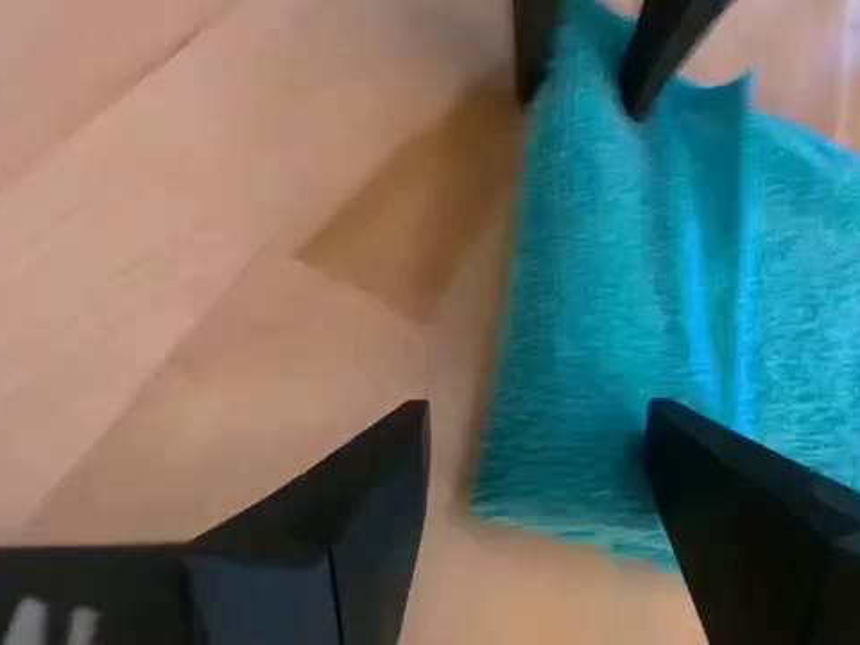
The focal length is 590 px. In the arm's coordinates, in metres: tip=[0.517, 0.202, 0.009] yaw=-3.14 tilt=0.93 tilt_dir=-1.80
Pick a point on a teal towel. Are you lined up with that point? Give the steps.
Teal towel: at (769, 278)
Where the gripper would land if lowered straight down: (534, 430)
Offset right in the picture ≈ 0.067 m
Offset up in the picture ≈ 0.049 m
Picture right, in the arm's axes = (cos(yaw), sin(yaw)) = (cos(-3.14), sin(-3.14)) = (-1.000, -0.002)
Picture up, in the arm's axes = (-sin(yaw), cos(yaw)) = (0.002, -1.000)
Move = offset right × picture right + offset up × picture up = 0.067 × (-1.000, -0.002) + 0.049 × (0.002, -1.000) = (-0.067, -0.049) m
Goal = tip + move = (0.517, 0.202) + (-0.067, -0.049) = (0.450, 0.153) m
Distance to move = √((-0.067)² + (-0.049)²) = 0.083 m
Lined up (within 0.02 m)? 0.083 ≥ 0.02, so no
